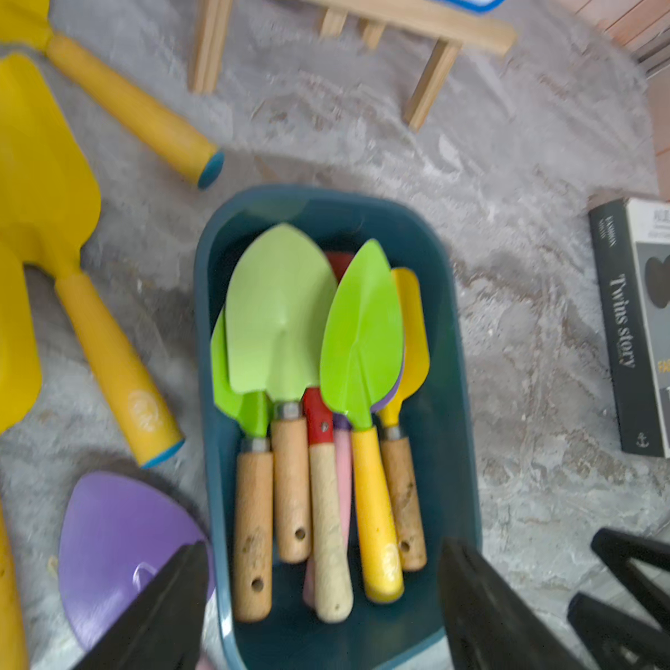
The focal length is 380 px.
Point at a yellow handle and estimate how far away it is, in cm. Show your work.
Position in the image: (134, 398)
Endpoints: (72, 274), (165, 459)
Span in the image = √((165 - 72)² + (459 - 274)²) = 207 px
Actual span ≈ 10.0 cm
Depth = focal length · actual span / span in the image = 380 · 10.0 / 207 = 18.4 cm
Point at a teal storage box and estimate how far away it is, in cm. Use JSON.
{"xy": [383, 633], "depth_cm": 21.0}
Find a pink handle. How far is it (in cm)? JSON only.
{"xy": [342, 436], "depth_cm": 24.5}
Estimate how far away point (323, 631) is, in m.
0.21
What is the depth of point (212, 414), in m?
0.17
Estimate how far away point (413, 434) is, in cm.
27.4
